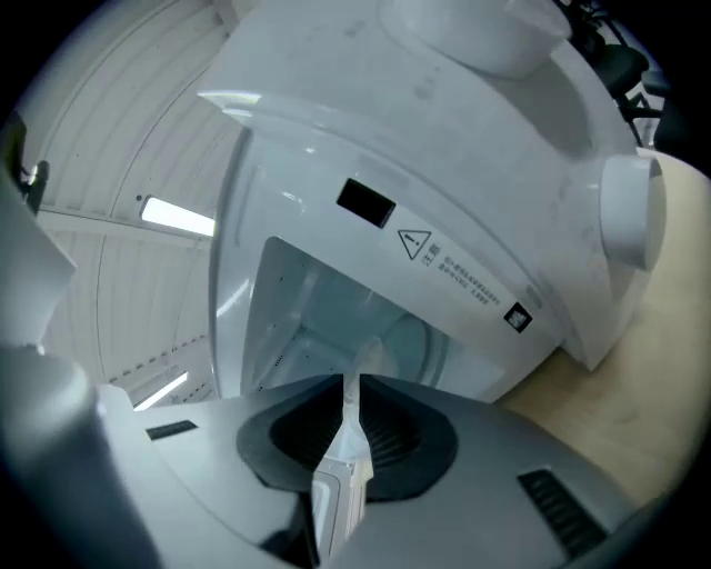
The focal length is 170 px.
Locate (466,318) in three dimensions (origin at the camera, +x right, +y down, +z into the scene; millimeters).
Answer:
(62, 15, 81)

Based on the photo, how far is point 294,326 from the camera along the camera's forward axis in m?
0.40

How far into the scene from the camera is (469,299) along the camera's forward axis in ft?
0.25

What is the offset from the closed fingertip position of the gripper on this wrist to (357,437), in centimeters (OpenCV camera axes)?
(1.4, 17.5, 10.7)

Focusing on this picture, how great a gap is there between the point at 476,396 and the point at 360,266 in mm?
143

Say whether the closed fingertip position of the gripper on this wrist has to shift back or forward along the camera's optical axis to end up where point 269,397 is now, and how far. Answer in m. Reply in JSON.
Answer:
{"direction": "back", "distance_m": 0.040}

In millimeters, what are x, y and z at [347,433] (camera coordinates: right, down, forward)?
(-9, 243, 235)

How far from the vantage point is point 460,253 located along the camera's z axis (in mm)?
66

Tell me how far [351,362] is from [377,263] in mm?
390

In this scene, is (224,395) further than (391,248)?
Yes

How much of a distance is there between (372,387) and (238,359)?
119 mm

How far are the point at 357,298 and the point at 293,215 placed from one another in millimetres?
305

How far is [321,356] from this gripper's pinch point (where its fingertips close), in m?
0.32

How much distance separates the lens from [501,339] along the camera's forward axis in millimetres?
82

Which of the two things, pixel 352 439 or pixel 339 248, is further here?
pixel 352 439

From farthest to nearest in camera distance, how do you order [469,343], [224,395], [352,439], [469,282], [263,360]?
[263,360] > [352,439] > [224,395] > [469,343] > [469,282]

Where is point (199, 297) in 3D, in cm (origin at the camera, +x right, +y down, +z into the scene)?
(-249.7, 10.0, 218.7)

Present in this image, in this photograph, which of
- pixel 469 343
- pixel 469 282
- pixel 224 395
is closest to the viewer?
pixel 469 282

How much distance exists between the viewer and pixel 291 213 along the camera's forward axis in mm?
72

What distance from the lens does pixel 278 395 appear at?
6.9 centimetres

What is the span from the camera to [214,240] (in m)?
0.08

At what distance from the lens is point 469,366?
12.7cm

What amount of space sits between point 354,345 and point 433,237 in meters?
0.38

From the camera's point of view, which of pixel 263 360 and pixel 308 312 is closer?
pixel 263 360

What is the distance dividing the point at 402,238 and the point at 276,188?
0.205 ft

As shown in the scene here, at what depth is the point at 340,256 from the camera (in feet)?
0.26

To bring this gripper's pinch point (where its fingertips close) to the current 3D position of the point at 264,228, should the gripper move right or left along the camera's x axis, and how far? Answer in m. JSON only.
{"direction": "left", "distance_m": 0.037}
